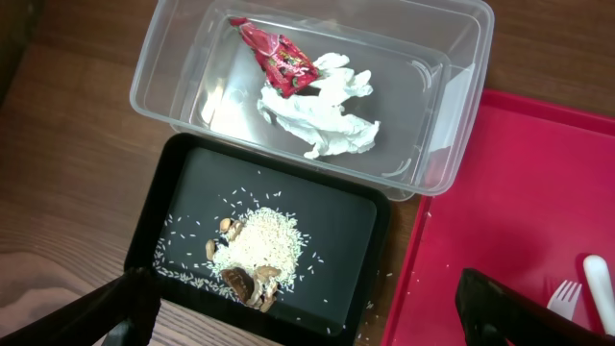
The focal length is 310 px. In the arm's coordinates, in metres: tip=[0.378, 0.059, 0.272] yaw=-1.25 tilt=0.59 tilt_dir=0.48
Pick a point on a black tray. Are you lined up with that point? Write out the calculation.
Black tray: at (340, 210)
Spot straight below the gripper: (332, 232)
Gap right in the picture: about 0.010 m
Gap up in the picture: about 0.027 m
Picture right, in the arm's axes = (cos(yaw), sin(yaw)) = (cos(-1.25), sin(-1.25)) = (0.315, -0.949)
Picture up, in the arm's axes = (-sin(yaw), cos(yaw)) = (0.949, 0.315)
Move = gap right * picture right + gap up * picture up = 0.010 * (0.315, -0.949) + 0.027 * (0.949, 0.315) = (0.029, -0.001) m
Goal = tip + move = (0.378, 0.059) + (0.029, -0.001) = (0.407, 0.058) m
Distance to move = sqrt(0.029^2 + (-0.001)^2) = 0.029 m
Lined up (within 0.02 m)? 0.029 >= 0.02, so no
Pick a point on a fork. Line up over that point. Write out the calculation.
Fork: at (562, 302)
Spot straight below the gripper: (332, 232)
Gap right in the picture: about 0.248 m
Gap up in the picture: about -0.071 m
Picture right, in the arm's axes = (cos(yaw), sin(yaw)) = (cos(-1.25), sin(-1.25)) = (0.315, -0.949)
Picture up, in the arm's axes = (-sin(yaw), cos(yaw)) = (0.949, 0.315)
Move = gap right * picture right + gap up * picture up = 0.248 * (0.315, -0.949) + (-0.071) * (0.949, 0.315) = (0.011, -0.258) m
Goal = tip + move = (0.378, 0.059) + (0.011, -0.258) = (0.389, -0.199) m
Distance to move = sqrt(0.011^2 + (-0.258)^2) = 0.258 m
Already lined up (within 0.02 m)? 0.258 >= 0.02, so no
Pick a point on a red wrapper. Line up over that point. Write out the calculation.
Red wrapper: at (289, 68)
Spot straight below the gripper: (332, 232)
Gap right in the picture: about -0.048 m
Gap up in the picture: about 0.190 m
Picture right, in the arm's axes = (cos(yaw), sin(yaw)) = (cos(-1.25), sin(-1.25)) = (0.315, -0.949)
Picture up, in the arm's axes = (-sin(yaw), cos(yaw)) = (0.949, 0.315)
Move = gap right * picture right + gap up * picture up = -0.048 * (0.315, -0.949) + 0.190 * (0.949, 0.315) = (0.165, 0.105) m
Goal = tip + move = (0.378, 0.059) + (0.165, 0.105) = (0.543, 0.164) m
Distance to move = sqrt(0.165^2 + 0.105^2) = 0.196 m
Already lined up (within 0.02 m)? 0.196 >= 0.02, so no
